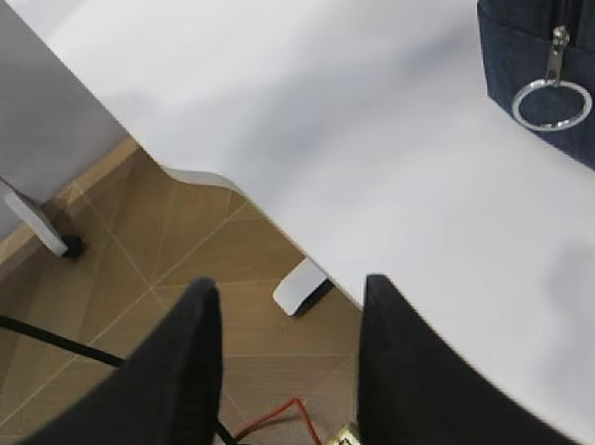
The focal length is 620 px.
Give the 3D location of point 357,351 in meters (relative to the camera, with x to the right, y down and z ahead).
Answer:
(0.103, 0.224, 1.096)

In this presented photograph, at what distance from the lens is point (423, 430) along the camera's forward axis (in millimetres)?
73

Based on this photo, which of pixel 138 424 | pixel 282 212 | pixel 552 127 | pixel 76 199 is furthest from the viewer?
pixel 76 199

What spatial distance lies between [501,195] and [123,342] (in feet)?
3.601

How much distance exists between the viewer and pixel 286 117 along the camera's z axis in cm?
39.7

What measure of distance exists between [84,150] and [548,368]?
1307 mm

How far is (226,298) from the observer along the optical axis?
1.252 m

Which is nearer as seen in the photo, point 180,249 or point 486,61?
point 486,61

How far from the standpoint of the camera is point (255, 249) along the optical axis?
50.54 inches

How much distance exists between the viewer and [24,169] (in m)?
1.362

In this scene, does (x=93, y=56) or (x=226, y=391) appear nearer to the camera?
(x=93, y=56)

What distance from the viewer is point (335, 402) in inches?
42.42

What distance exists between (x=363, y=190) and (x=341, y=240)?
3.2 cm

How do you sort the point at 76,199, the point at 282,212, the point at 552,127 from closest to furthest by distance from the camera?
the point at 552,127 → the point at 282,212 → the point at 76,199

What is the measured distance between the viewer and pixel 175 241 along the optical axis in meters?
1.368

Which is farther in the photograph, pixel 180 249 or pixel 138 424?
pixel 180 249

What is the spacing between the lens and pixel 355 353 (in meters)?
1.107

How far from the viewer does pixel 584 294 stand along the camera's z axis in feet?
0.915

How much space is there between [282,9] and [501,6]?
0.773 feet

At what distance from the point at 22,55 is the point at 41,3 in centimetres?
68.2

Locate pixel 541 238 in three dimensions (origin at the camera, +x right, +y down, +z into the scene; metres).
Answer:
(0.115, 0.008, 0.299)

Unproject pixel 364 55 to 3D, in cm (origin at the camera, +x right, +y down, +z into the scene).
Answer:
(4.4, -10.9, 40.1)

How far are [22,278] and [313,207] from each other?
4.279 ft
